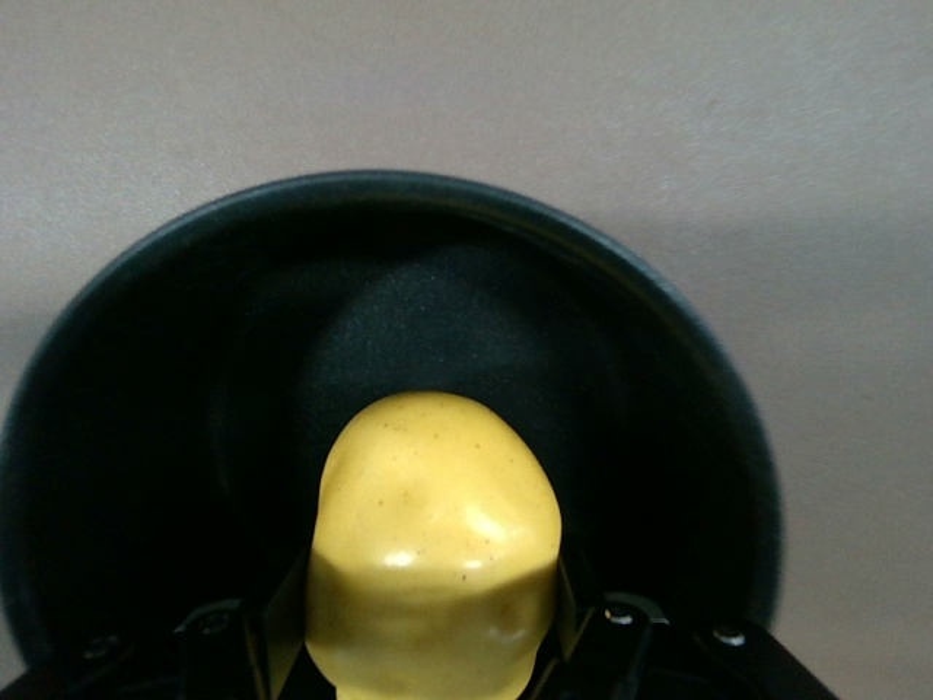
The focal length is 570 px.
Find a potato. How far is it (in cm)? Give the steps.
Position in the image: (435, 547)
Endpoints: (312, 546), (560, 546)
Span in the image = 560 - 312 = 248 px
True span ≈ 6.0 cm
Depth = focal length · true span / span in the image = 570 · 6.0 / 248 = 13.8 cm
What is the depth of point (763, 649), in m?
0.098
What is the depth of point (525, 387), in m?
0.193
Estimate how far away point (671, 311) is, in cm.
14.2
